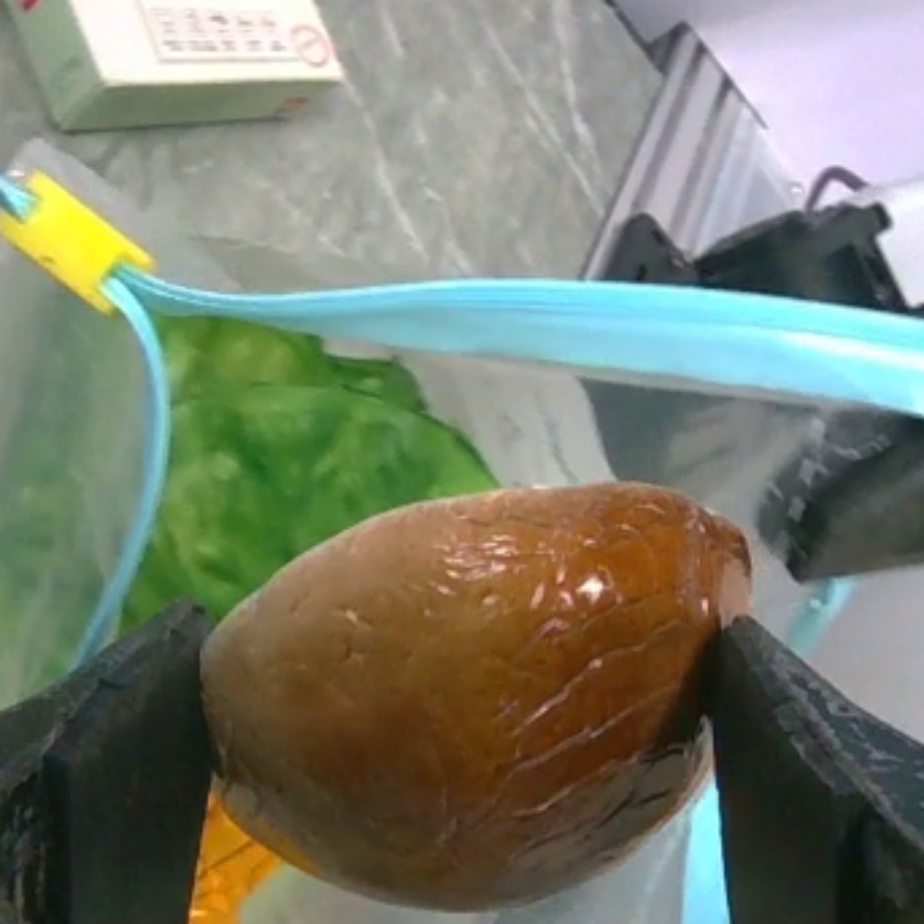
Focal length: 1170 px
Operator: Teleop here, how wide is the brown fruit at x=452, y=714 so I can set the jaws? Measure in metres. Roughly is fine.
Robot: 0.05 m.
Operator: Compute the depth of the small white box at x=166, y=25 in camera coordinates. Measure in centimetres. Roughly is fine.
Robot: 40 cm.
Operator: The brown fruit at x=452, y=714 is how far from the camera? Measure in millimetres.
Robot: 121 mm.
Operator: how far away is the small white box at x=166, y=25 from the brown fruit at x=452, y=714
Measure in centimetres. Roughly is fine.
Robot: 35 cm.
